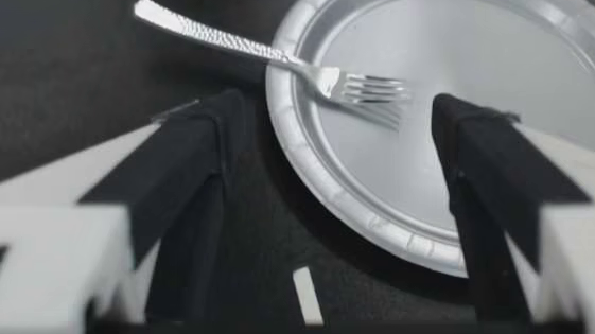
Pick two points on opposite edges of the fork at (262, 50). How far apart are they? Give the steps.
True span ≈ 18.1 cm
Edges: (138, 2), (399, 103)
Apparent span = √((399 − 138)² + (103 − 2)²) = 280 px
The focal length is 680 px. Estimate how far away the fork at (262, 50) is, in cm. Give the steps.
Depth = focal length × true span / apparent span = 680 × 18.1 / 280 = 44.0 cm
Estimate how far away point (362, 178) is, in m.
0.394
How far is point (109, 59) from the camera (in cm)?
43.4
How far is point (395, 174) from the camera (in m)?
0.399
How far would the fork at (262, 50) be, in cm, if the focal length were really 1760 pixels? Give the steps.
Depth = focal length × true span / apparent span = 1760 × 18.1 / 280 = 113.8 cm
